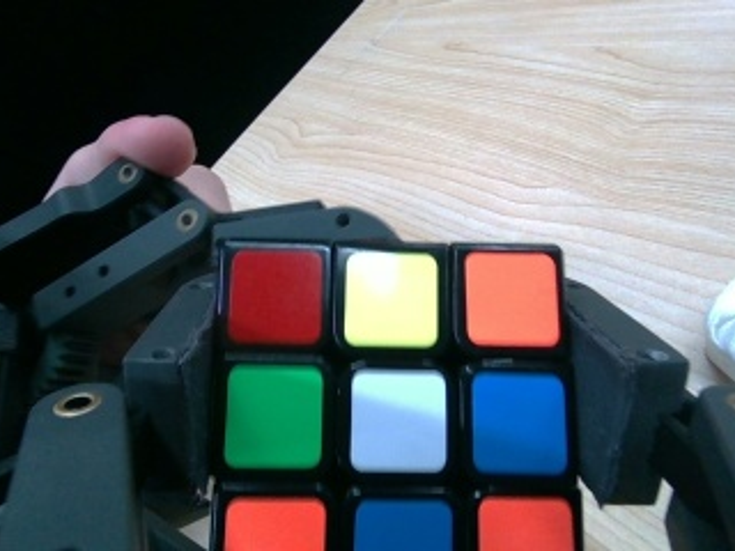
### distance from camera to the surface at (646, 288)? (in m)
0.197

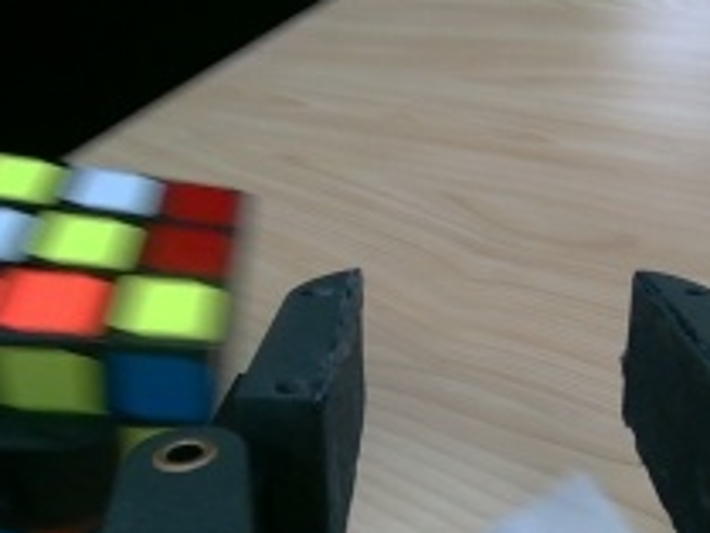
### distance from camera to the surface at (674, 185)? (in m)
0.311

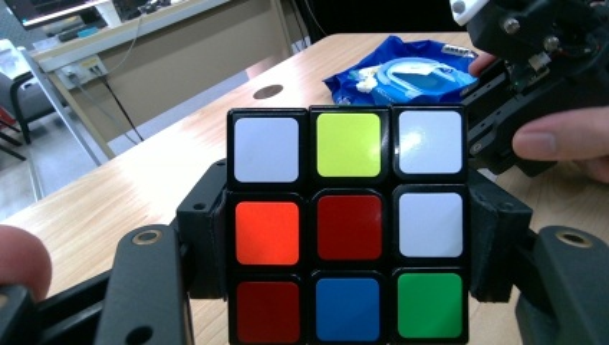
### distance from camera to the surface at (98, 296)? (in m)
0.068

